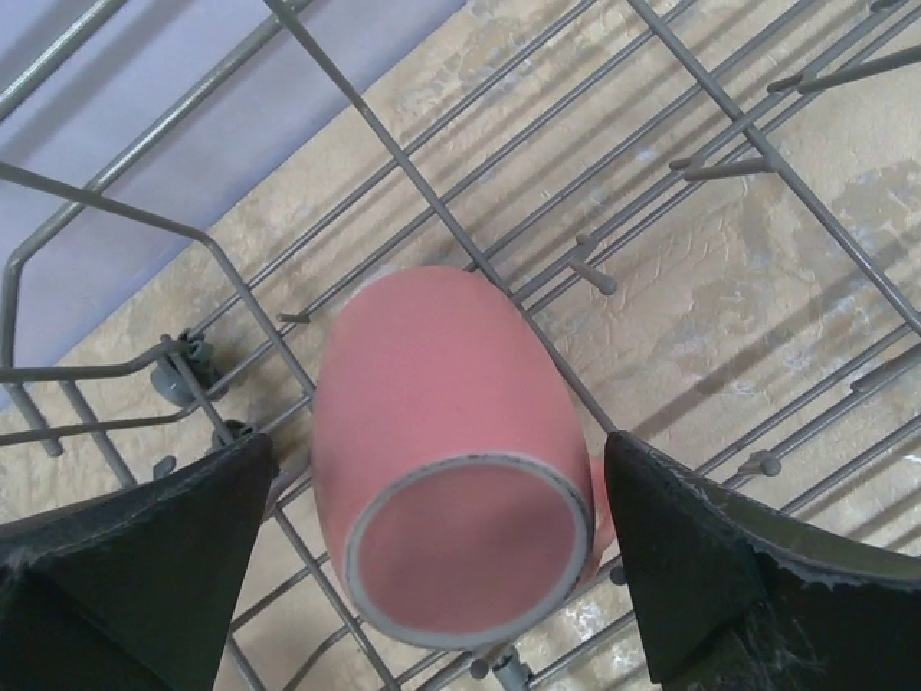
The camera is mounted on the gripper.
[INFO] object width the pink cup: 7 cm
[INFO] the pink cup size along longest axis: 10 cm
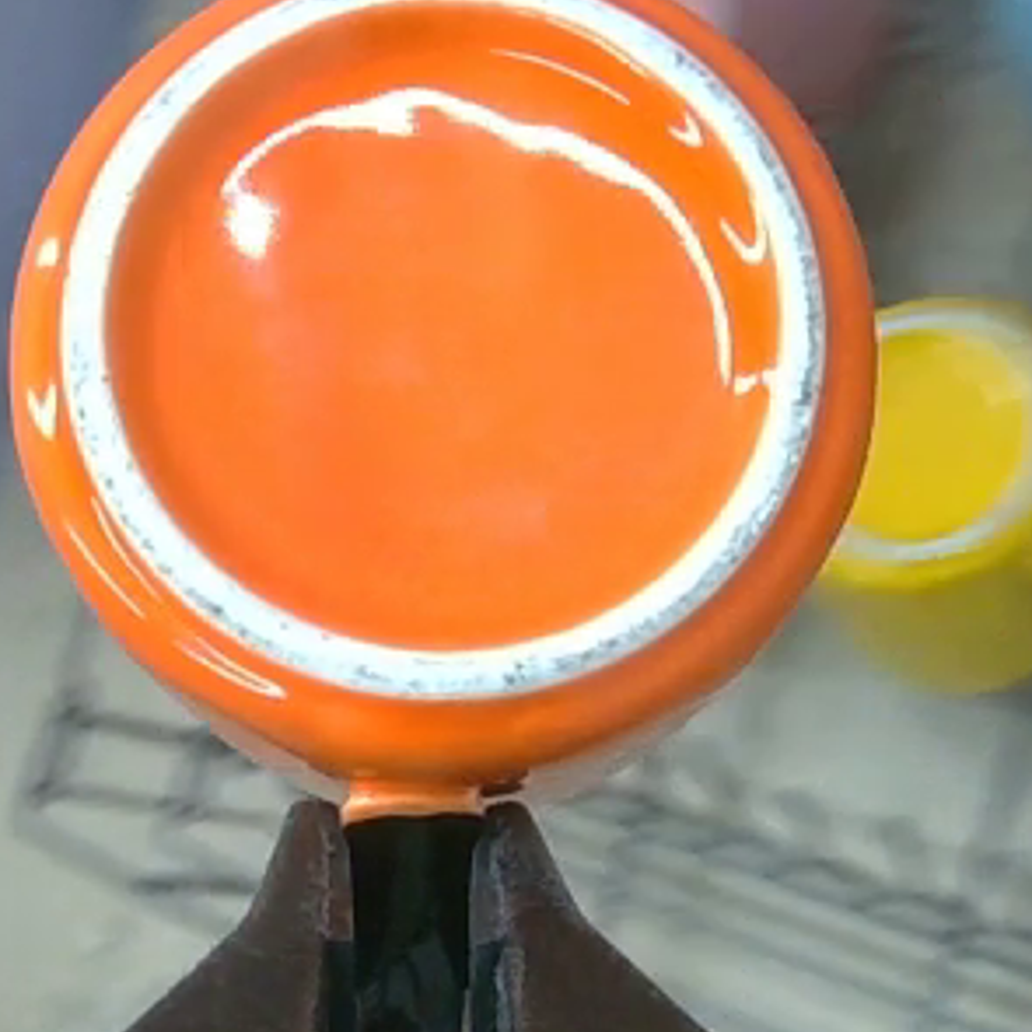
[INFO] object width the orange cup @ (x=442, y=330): 8 cm
